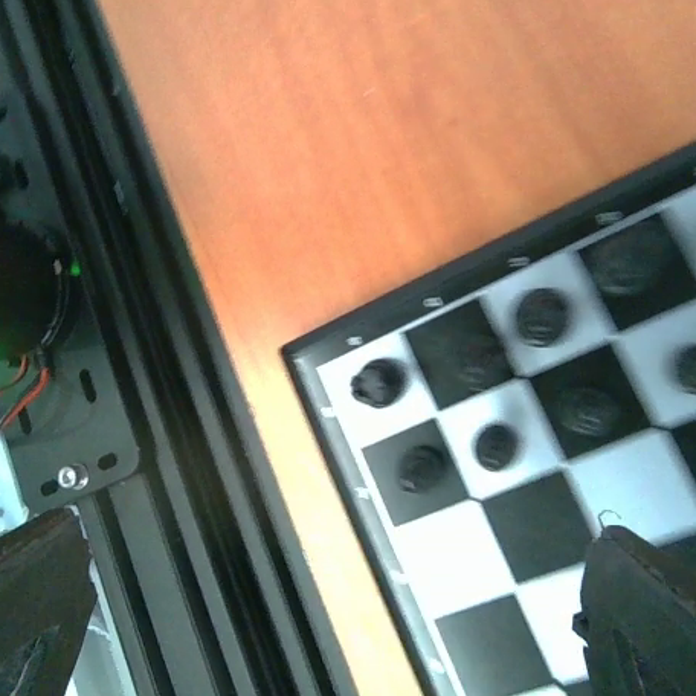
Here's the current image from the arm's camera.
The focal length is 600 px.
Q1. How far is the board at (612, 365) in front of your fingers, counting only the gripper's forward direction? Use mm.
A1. 100mm.

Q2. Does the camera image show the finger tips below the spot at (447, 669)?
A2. No.

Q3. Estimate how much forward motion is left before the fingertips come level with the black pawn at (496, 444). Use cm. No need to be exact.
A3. 10cm.

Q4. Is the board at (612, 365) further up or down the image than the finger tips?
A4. Up.

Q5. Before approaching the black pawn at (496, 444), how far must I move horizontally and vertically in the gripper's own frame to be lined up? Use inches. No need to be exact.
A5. 2in to the right, 2in down.

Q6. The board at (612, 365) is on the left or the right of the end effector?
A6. Right.

